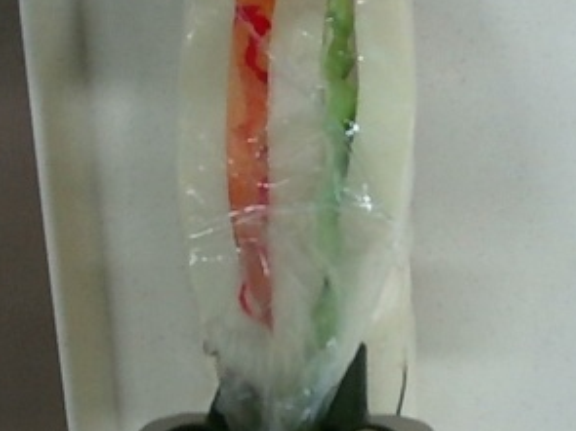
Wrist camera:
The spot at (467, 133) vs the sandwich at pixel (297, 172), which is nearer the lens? sandwich at pixel (297, 172)
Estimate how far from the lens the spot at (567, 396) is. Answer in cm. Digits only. 22.5
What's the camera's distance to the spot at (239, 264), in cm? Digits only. 14.4
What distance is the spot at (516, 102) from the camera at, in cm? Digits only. 19.4
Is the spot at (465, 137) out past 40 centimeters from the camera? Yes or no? No.
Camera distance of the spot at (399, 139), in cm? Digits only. 15.1
